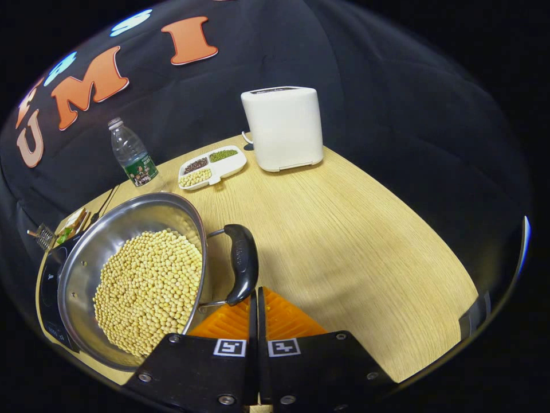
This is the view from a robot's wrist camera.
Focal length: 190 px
Operator: Range to the spot at <129, 164> in mm? Roughly is fine.
Robot: 224
Operator: For the spot at <203, 200> and the steel pot at <133, 281>, how much farther from the camera is the first in mm? Roughly is fine.
Robot: 118
Operator: depth from camera for the spot at <396, 236>
Report lengths in mm. Roughly is fine.
Robot: 173
Operator: Need depth of the wooden table at <345, 229> from the camera. Report lengths in mm. Roughly is fine.
Robot: 194
Operator: whats closer to the camera the spot at <159, 121> or the spot at <387, 249>
Robot: spot at <387, 249>
Operator: Say the depth of the spot at <116, 253>. Report lengths in mm. Roughly is fine.
Robot: 195
